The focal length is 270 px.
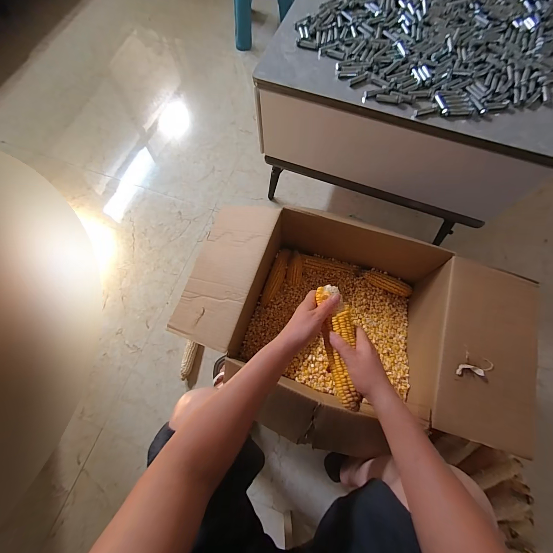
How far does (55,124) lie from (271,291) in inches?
51.96

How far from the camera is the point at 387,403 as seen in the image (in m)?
0.360

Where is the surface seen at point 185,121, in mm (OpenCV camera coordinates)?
(-405, -688, 1211)

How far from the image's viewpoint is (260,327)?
80.0 cm

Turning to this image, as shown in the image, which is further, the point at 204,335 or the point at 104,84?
the point at 104,84

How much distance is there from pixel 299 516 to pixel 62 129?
5.840 ft

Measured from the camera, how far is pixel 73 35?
4.465ft

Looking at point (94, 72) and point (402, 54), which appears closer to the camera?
point (402, 54)

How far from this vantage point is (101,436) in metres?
0.815

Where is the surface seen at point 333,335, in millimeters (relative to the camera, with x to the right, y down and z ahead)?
(86, 90, 414)

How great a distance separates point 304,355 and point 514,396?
17.95 inches

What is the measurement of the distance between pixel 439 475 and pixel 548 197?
123.2cm

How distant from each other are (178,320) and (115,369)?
0.383 metres

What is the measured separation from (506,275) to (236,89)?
127.6cm

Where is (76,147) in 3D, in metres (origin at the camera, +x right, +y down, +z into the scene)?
(-0.937, -0.608, 1.281)

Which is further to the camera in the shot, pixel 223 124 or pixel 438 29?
pixel 223 124

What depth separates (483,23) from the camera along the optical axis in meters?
0.646

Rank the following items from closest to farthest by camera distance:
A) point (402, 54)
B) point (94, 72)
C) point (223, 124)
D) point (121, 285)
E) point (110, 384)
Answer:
point (402, 54)
point (110, 384)
point (121, 285)
point (223, 124)
point (94, 72)

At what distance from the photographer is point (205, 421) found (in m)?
0.326

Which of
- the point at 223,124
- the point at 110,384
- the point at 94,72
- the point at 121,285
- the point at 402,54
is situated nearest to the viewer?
the point at 402,54

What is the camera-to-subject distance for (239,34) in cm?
131.2

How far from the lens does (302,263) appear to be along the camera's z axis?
2.919ft

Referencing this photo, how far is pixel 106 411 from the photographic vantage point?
2.738 feet
